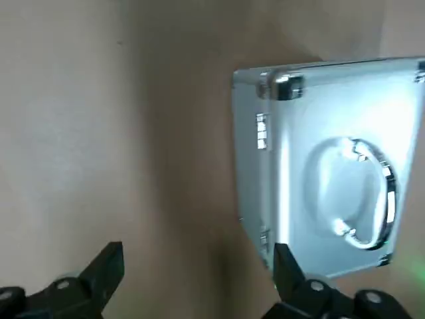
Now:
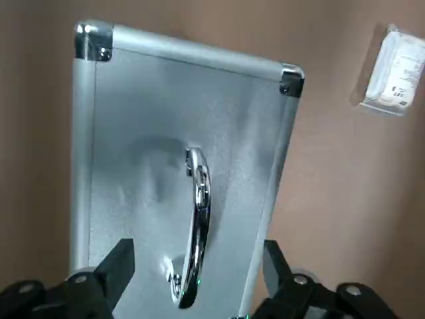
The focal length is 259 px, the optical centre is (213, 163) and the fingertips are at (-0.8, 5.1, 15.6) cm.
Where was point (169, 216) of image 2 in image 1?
[338, 191]
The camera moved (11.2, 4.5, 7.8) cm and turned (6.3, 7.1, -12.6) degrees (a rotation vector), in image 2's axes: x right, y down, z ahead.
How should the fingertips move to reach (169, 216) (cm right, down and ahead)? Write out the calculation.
Same point in image 1: (338, 191)
Lens distortion: small
With the camera's turn undone = (338, 191) rotated by (-6.3, -7.1, 12.6) degrees = (291, 241)
Parallax in x = 291 − 169 = 122 px
Pixels from centre = 291 − 213 = 78 px
Depth = (focal length × move right − pixels from centre × move ahead) / parallax = (259 × 11.2 − 78 × 7.8) / 122 = (2900.8 − 608.4) / 122 = 2292.4 / 122 = 18.8 cm
Right of the camera = (x − centre x) × depth / focal length = (169 − 213) × 18.8 / 259 = -3.2 cm
Down from the camera = (y − centre y) × depth / focal length = (216 − 163) × 18.8 / 259 = 3.8 cm
Offset = (right, down, depth) − fingertips = (-3.2, 3.8, 18.8) − (-0.8, 5.1, 15.6) = (-2.4, -1.3, 3.2) cm
Between the fingers? no
